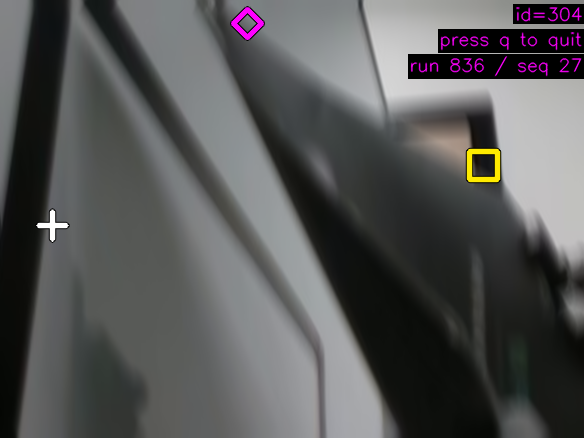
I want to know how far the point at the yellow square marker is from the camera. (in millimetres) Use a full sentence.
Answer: The estimated depth of the point at the yellow square marker from the camera is 2097mm.
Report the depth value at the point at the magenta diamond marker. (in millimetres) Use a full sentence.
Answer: Seen from the camera, the point at the magenta diamond marker lies at a depth of 423mm.
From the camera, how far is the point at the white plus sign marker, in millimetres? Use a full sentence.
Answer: Measured from the camera, the point at the white plus sign marker is 205mm away.
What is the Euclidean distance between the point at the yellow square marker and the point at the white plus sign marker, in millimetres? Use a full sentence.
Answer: Measured point to point, the point at the yellow square marker and the point at the white plus sign marker are 1961mm apart.
